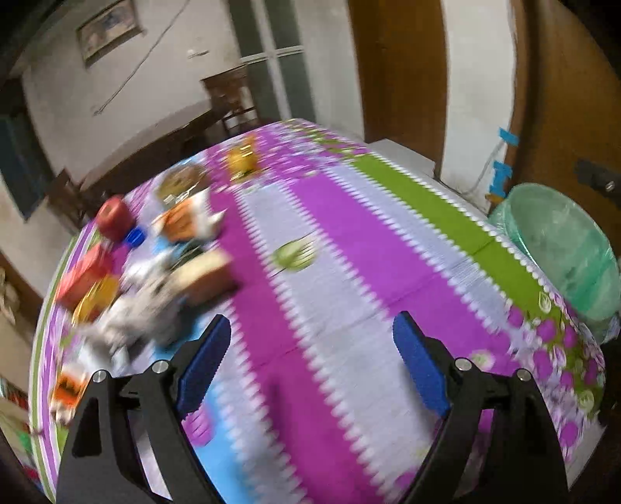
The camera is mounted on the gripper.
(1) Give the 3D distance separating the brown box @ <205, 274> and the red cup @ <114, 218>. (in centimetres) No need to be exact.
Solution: 27 centimetres
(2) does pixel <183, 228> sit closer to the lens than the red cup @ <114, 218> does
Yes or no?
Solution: Yes
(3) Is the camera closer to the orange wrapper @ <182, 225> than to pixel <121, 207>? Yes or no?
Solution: Yes
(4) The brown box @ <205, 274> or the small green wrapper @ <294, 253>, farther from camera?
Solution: The small green wrapper
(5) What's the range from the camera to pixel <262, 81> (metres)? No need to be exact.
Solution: 1.85 metres
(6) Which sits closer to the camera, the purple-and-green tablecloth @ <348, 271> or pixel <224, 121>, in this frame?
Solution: The purple-and-green tablecloth @ <348, 271>
